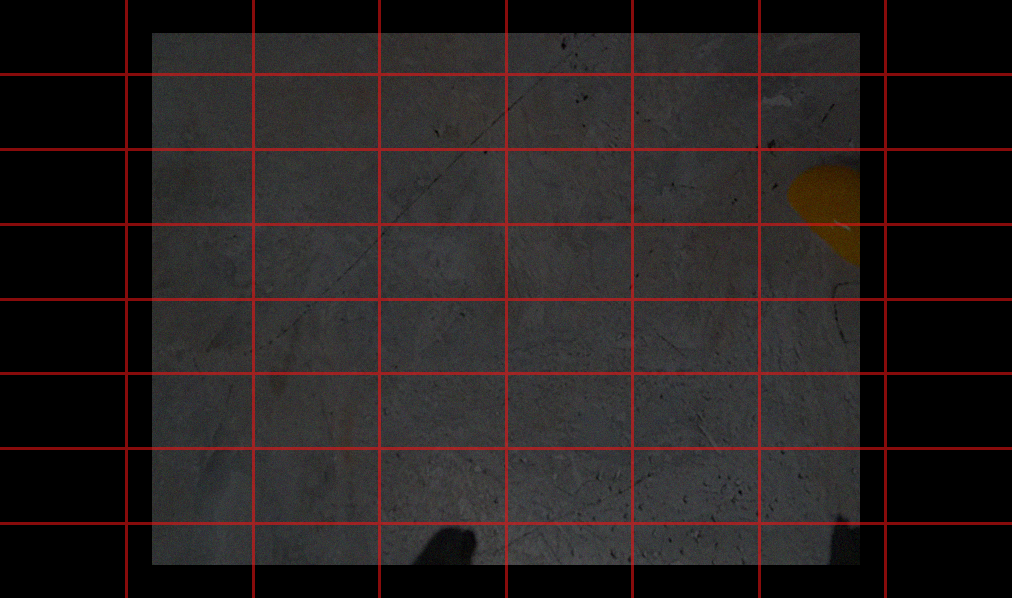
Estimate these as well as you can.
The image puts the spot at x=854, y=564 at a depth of 9 cm.
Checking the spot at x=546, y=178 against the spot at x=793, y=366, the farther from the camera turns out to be the spot at x=546, y=178.
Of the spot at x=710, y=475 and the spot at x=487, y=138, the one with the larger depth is the spot at x=487, y=138.
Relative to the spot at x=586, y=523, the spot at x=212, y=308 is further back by 9 cm.
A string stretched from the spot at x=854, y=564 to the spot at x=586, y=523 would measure 19 cm.
